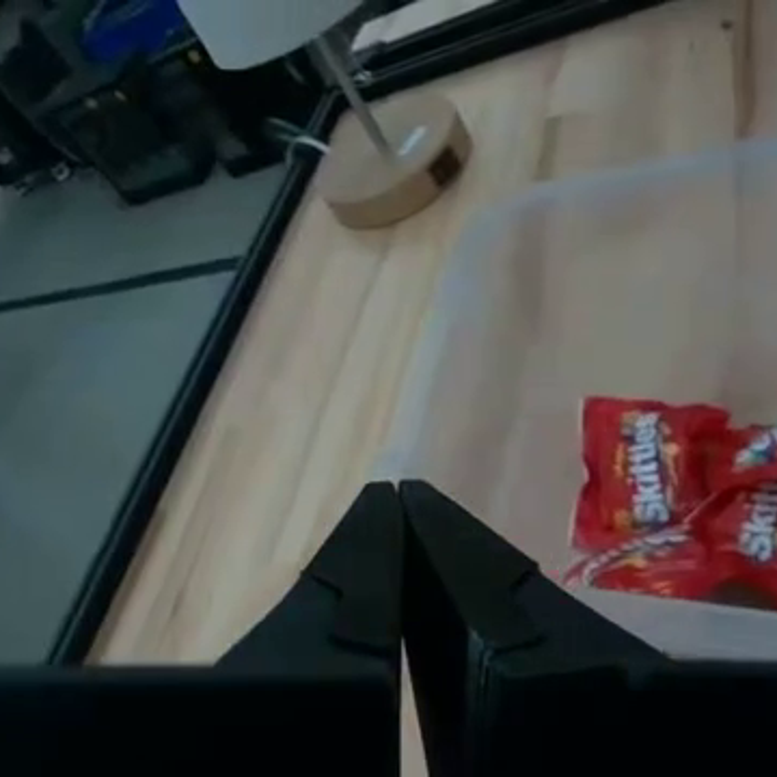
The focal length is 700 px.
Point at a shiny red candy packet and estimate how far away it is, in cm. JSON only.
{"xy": [650, 439], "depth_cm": 33.9}
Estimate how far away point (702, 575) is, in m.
0.29
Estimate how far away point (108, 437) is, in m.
2.17
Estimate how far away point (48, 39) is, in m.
3.16
